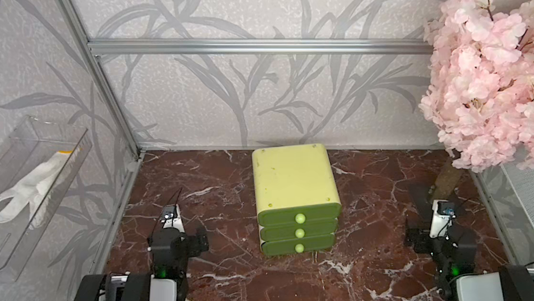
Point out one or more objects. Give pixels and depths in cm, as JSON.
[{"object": "pink cherry blossom tree", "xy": [514, 79], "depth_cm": 68.1}]
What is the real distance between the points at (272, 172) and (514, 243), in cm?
77.0
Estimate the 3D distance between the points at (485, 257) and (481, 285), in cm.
40.5
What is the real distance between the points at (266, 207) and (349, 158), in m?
0.498
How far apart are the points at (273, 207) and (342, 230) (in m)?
0.306
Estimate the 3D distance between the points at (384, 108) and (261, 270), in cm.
64.9
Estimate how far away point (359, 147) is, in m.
1.267
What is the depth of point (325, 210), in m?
0.827
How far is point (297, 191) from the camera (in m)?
0.843
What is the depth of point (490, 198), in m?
1.158
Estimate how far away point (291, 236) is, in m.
0.894
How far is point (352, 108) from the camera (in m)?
1.153
